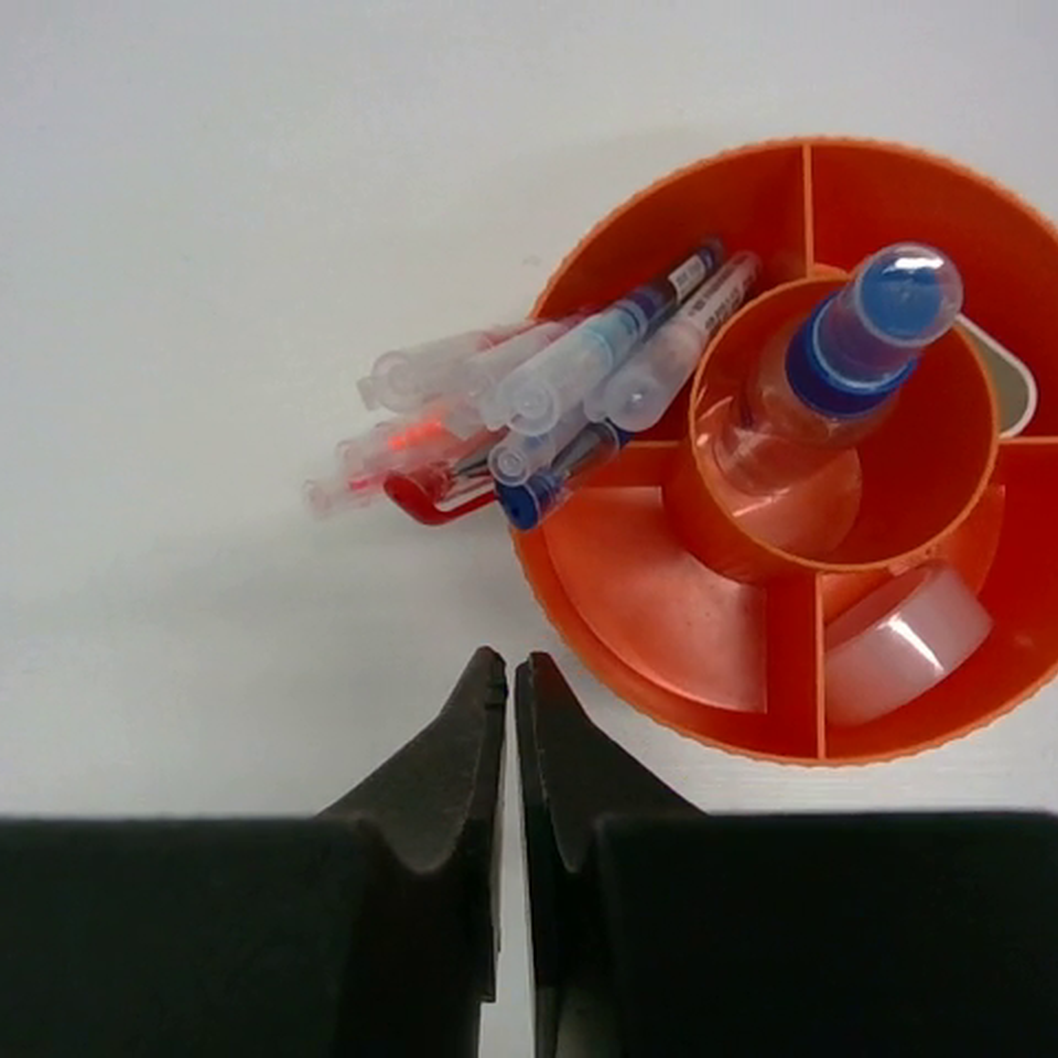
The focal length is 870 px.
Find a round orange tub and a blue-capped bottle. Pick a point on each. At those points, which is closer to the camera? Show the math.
Round orange tub: pixel (695, 607), depth ≈ 26.7 cm
Blue-capped bottle: pixel (816, 395), depth ≈ 17.1 cm
Depths: 17.1 < 26.7
Closer: blue-capped bottle
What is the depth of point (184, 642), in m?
0.31
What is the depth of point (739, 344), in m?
0.19
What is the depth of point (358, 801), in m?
0.09
